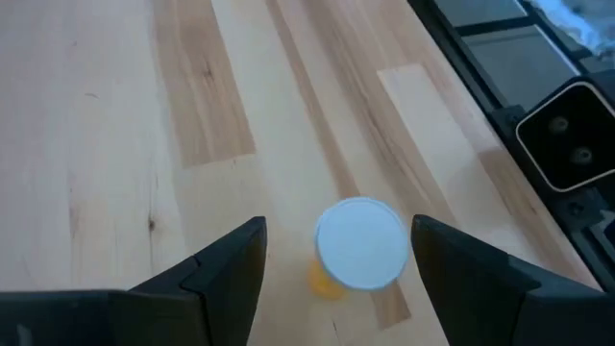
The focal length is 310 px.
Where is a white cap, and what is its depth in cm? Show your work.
Location: (361, 234)
Opposite edges: (315, 243), (407, 243)
Span in the image = 407 - 315 = 92 px
Physical span ≈ 2.6 cm
Distance from the camera = focal length * physical span / span in the image = 310 * 2.6 / 92 = 8.8 cm
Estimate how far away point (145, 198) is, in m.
0.15
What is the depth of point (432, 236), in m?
0.09
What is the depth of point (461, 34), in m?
0.23
